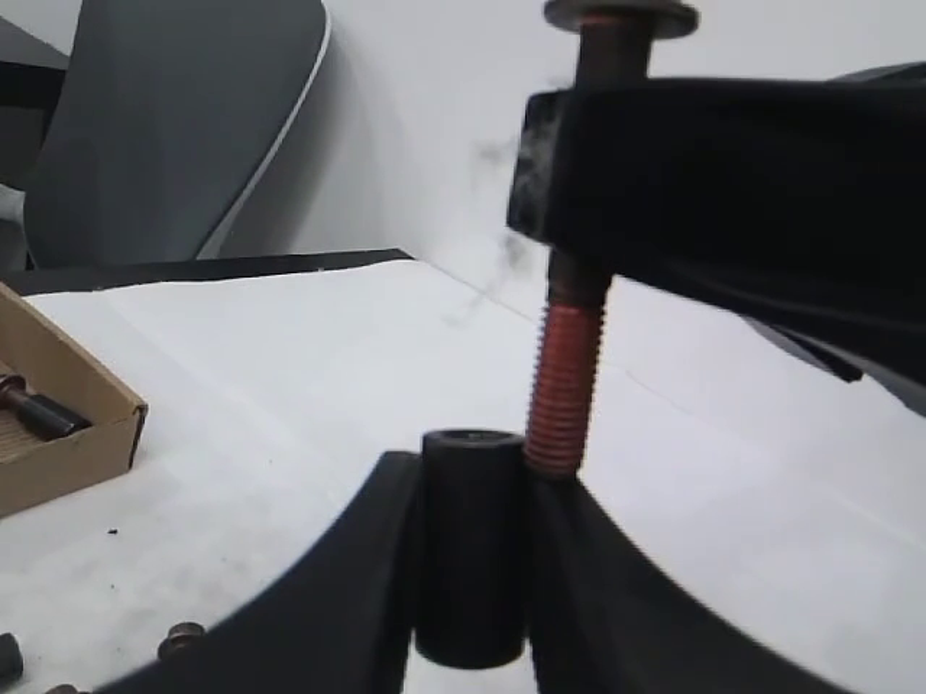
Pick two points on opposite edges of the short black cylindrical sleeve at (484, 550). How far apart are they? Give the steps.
Actual size ≈ 1.5 cm
Edges: (423, 548), (527, 552)
Size in the image = sqrt((527 - 423)^2 + (552 - 548)^2) = 104 px
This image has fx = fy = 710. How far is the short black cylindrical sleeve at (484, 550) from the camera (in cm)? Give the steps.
Depth = focal length * actual size / size in the image = 710 * 1.5 / 104 = 10.2 cm
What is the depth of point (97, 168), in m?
0.978
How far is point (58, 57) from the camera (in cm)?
122.1
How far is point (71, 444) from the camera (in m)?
0.336
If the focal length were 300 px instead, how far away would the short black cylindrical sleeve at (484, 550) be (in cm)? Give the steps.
Depth = focal length * actual size / size in the image = 300 * 1.5 / 104 = 4.3 cm
